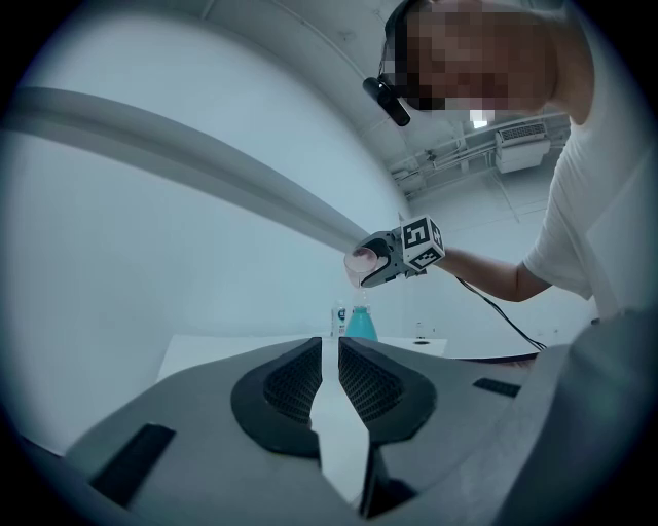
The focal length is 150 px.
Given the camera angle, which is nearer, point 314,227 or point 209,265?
point 209,265

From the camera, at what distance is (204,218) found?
1.746 ft

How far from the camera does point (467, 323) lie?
1.76m

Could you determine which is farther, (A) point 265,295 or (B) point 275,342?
(A) point 265,295

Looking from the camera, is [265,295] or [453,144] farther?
[453,144]

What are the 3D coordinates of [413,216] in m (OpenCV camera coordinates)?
(1.626, -0.912, 2.761)

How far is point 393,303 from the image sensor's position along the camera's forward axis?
1706 mm

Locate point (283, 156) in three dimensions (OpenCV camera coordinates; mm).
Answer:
(-247, -556, 701)

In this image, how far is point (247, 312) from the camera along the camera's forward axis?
602 millimetres

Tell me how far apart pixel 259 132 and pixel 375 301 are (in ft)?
4.98

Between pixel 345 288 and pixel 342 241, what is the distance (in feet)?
1.17

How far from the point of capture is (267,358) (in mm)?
76

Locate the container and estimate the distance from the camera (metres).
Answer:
(359,324), 0.274 metres

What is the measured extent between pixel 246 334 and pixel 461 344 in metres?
2.70

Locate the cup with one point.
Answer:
(361,265)

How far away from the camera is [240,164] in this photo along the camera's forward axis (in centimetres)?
58.9

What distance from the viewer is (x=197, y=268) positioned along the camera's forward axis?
493mm

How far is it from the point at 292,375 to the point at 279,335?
2.312ft

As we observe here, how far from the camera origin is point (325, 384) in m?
0.24
